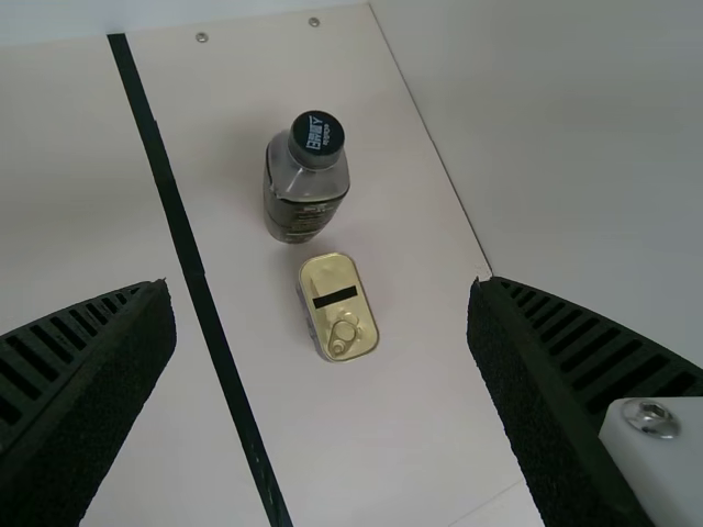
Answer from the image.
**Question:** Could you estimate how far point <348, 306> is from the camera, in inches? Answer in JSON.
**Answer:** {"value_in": 15.9}

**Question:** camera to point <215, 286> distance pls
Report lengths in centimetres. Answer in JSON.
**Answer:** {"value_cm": 42.5}

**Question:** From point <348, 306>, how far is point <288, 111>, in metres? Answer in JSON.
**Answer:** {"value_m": 0.246}

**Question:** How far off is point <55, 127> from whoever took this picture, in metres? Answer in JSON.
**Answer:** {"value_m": 0.430}

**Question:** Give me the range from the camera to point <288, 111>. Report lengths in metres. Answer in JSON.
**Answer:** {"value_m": 0.498}

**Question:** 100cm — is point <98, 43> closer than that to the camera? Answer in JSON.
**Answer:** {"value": true}

